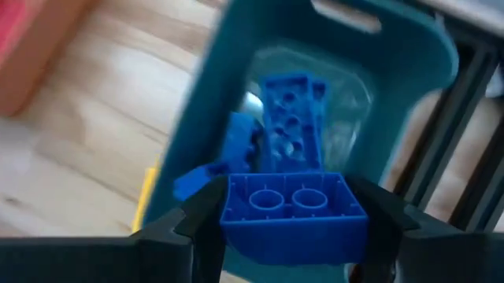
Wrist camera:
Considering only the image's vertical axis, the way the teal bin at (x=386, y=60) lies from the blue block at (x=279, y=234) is up.
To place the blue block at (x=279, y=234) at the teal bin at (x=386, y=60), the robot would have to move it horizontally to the right in the image.
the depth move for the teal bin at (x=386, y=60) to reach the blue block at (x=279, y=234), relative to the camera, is closer
